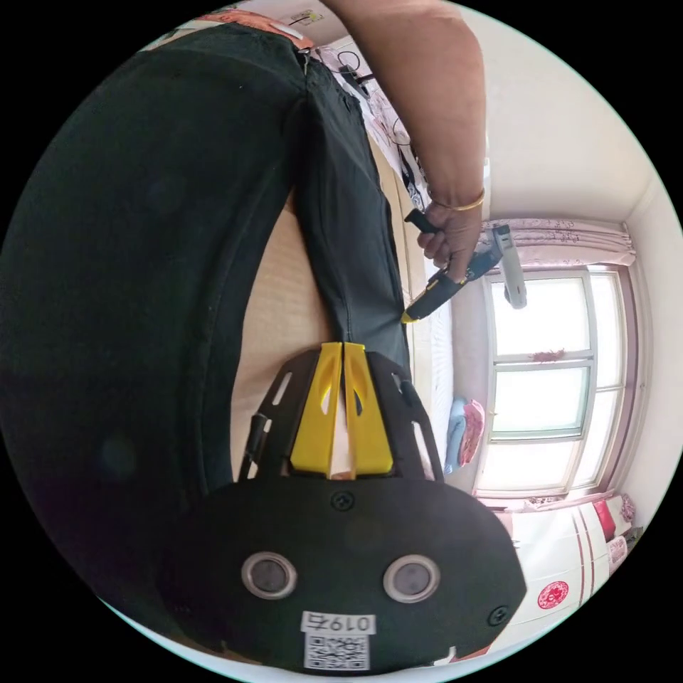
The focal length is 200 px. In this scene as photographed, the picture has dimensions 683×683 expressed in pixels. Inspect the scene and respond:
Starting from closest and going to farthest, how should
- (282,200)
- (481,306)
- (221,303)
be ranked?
(221,303), (282,200), (481,306)

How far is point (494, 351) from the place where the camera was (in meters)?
2.007

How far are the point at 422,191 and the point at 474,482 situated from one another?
117.44 inches

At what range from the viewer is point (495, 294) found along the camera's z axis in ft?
6.498

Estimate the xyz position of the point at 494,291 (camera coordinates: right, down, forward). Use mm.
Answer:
(1856, -655, 1983)

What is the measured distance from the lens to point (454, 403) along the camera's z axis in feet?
5.828

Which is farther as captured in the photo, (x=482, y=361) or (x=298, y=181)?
(x=482, y=361)

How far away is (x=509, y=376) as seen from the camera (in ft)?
6.239

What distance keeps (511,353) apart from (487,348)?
437mm

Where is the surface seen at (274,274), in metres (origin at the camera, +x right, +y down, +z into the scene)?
(-0.052, -0.052, 0.139)

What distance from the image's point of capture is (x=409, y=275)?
52.2 centimetres

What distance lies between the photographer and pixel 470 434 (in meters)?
1.522

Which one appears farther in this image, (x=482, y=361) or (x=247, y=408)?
(x=482, y=361)

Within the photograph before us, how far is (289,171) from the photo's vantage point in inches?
5.57

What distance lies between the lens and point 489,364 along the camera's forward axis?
72.45 inches

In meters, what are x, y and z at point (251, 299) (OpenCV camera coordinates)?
(-0.062, -0.030, 0.123)

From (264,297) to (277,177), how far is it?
11.2 centimetres

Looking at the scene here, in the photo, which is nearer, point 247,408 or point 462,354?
point 247,408

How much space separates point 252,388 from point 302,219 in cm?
15.0

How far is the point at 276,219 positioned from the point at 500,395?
2.786 metres

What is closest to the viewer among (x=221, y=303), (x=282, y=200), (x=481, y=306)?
(x=221, y=303)

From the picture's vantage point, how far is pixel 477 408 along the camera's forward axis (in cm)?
155.6

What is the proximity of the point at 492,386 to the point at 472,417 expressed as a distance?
0.736 meters
